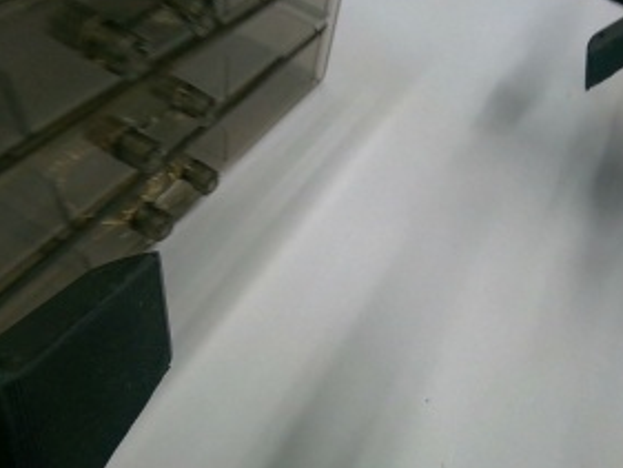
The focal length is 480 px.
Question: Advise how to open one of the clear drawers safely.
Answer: Grip its knobs gently and pull straight out while keeping the cabinet steady.

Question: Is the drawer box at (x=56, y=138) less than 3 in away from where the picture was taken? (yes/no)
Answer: No

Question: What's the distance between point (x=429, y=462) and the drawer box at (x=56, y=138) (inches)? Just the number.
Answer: 5.7

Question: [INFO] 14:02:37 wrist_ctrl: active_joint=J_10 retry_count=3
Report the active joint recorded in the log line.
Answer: The active joint is J_10.

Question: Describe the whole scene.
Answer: A see-through plastic unit with drawers and round knobs stands at the upper left on a pale surface. Dark gripper fingers show at the left and right edges, and soft shadows fall across the mostly empty area.

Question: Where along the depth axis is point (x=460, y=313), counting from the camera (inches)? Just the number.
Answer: 7.5

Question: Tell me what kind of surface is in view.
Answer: It is a plain, smooth white surface with soft grey shadows on it.

